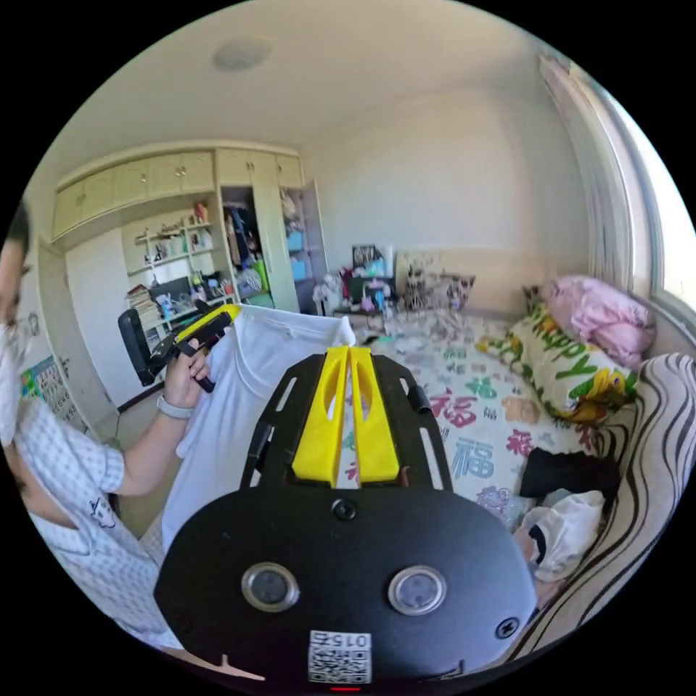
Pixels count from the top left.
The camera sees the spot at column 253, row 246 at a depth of 2.226 metres.
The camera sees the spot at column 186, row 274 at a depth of 1.925 metres.
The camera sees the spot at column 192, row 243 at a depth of 1.856 metres.
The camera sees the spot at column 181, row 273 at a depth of 1.873 metres.
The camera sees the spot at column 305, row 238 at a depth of 2.700 metres.
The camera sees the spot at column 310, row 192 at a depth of 2.311 metres.
